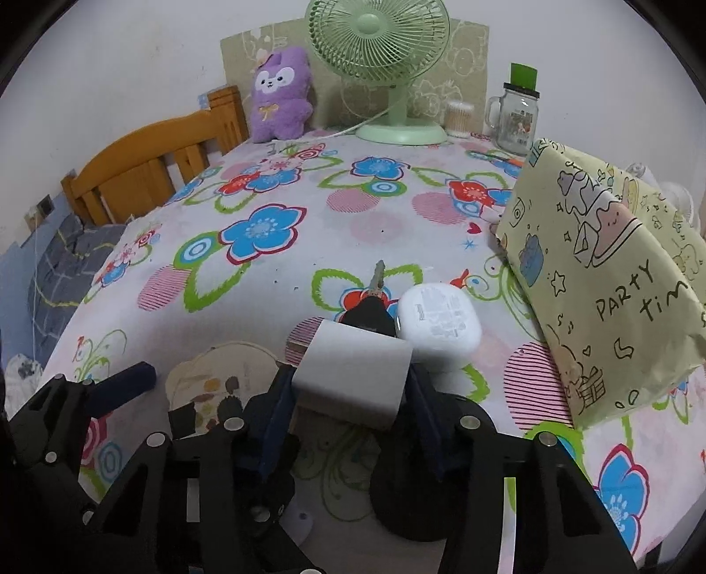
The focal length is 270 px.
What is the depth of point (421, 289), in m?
0.147
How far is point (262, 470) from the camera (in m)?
0.065
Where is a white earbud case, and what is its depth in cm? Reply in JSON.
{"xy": [439, 326], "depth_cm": 12.9}
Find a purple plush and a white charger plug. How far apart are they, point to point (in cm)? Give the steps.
Purple plush: pixel (282, 92), depth ≈ 39.4 cm
White charger plug: pixel (357, 366), depth ≈ 11.1 cm
Difference in the image plane ≈ 45.1 cm
Depth difference = 39.4 − 11.1 = 28.3 cm
Total distance = √(difference in the image plane² + depth difference²) = √(45.1² + 28.3²) = 53.2 cm
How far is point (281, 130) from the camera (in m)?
0.445
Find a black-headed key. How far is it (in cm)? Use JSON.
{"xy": [375, 287], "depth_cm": 17.7}
